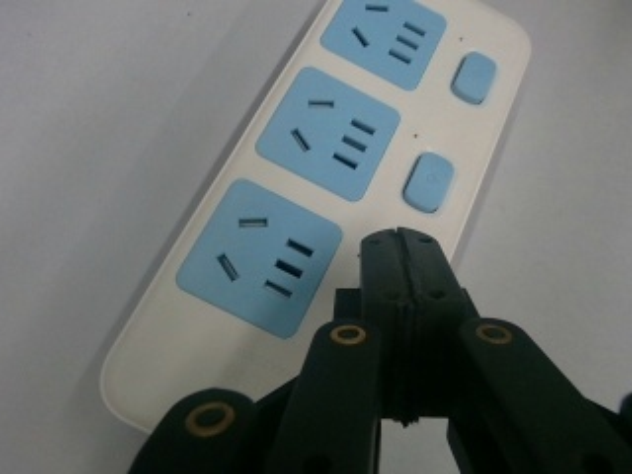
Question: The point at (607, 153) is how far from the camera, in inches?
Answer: 6.7 in.

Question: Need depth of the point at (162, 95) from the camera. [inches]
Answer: I'd estimate 6.3 in.

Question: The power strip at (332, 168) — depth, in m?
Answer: Depth: 0.127 m.

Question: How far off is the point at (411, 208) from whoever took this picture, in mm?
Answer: It's 126 mm away.

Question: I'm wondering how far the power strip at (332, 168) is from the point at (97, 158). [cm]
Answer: Around 8.4 cm.

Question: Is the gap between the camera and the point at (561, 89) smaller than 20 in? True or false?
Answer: True.

